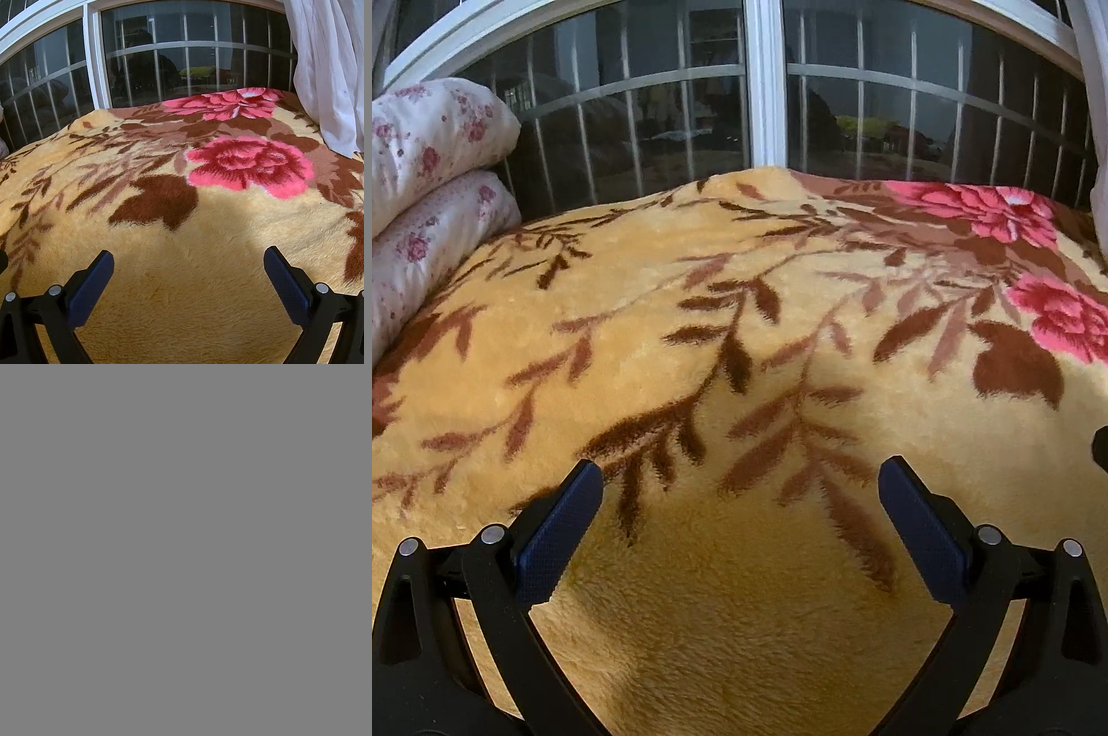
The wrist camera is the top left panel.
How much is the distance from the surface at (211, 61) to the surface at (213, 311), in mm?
730 millimetres
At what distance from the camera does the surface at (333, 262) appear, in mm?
111 millimetres
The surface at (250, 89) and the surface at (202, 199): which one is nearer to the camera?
the surface at (202, 199)
